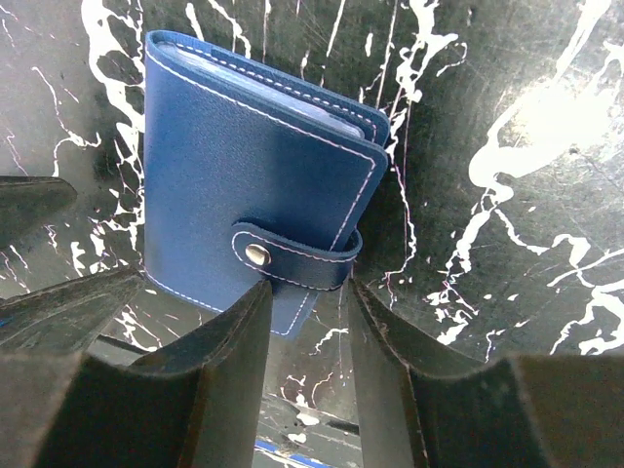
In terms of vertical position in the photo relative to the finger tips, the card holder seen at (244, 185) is further up.
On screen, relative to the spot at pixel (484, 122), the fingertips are lower.
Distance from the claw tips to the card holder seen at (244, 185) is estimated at 5.1cm.
